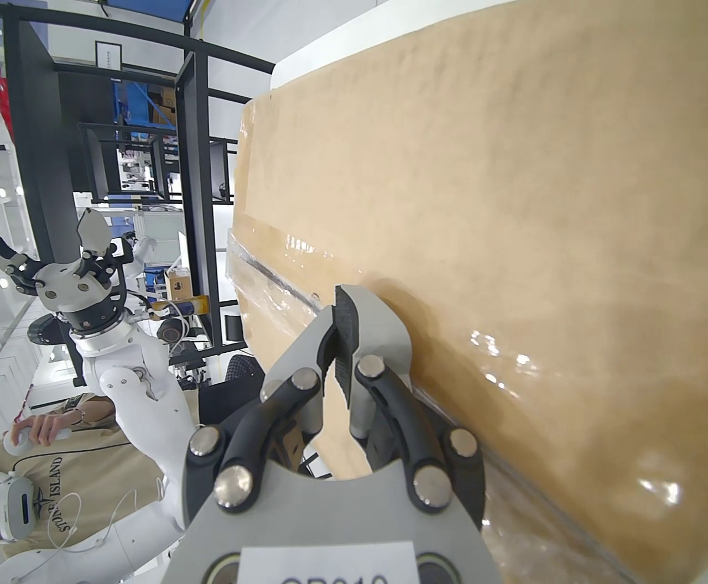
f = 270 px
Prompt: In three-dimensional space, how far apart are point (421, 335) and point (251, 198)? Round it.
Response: 7 inches.

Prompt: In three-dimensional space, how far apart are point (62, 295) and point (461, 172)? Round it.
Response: 17 inches.

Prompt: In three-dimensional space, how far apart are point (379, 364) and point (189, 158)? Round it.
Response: 36 inches.

